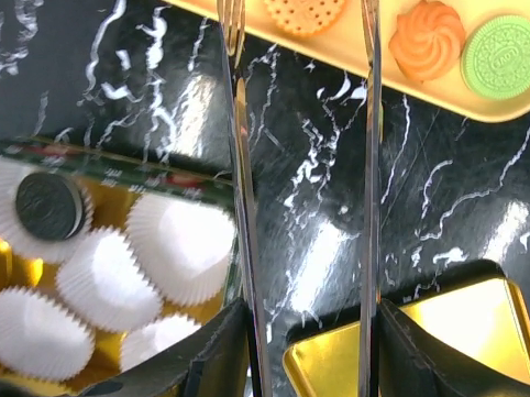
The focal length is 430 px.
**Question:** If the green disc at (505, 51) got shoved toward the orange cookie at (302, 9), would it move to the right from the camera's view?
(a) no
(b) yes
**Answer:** a

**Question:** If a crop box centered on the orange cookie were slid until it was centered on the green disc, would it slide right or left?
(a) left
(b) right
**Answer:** b

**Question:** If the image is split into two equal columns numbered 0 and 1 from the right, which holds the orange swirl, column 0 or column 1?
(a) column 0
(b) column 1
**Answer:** a

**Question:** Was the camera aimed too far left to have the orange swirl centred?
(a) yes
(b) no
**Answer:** a

